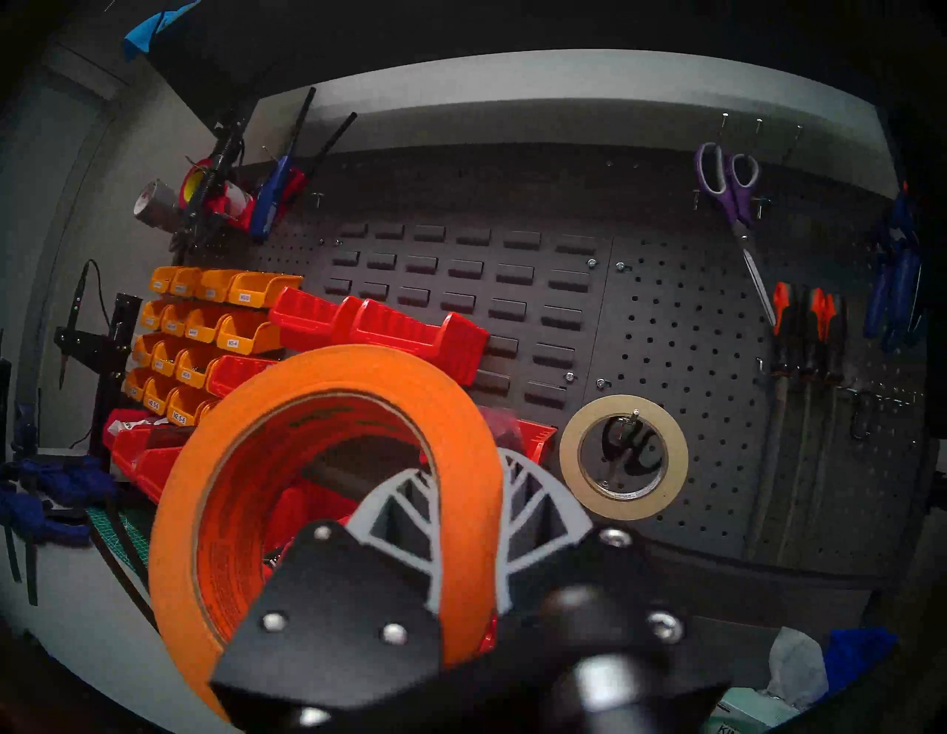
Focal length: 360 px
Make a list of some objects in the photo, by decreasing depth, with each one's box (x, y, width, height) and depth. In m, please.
1. orange plastic bin: [150, 336, 38, 41]; 0.640 m
2. orange plastic bin: [159, 302, 39, 35]; 0.639 m
3. orange plastic bin: [174, 343, 47, 46]; 0.607 m
4. gray tape roll: [133, 179, 46, 55]; 0.607 m
5. orange plastic bin: [227, 272, 76, 37]; 0.587 m
6. orange plastic bin: [194, 269, 51, 34]; 0.585 m
7. orange plastic bin: [216, 311, 65, 44]; 0.585 m
8. red plastic bin: [111, 425, 42, 58]; 0.488 m
9. red plastic bin: [205, 354, 72, 44]; 0.453 m
10. red plastic bin: [132, 446, 51, 58]; 0.451 m
11. red plastic bin: [269, 288, 93, 64]; 0.392 m
12. red plastic bin: [350, 299, 139, 86]; 0.380 m
13. purple scissors: [695, 142, 81, 184]; 0.331 m
14. beige masking tape roll: [559, 395, 130, 125]; 0.296 m

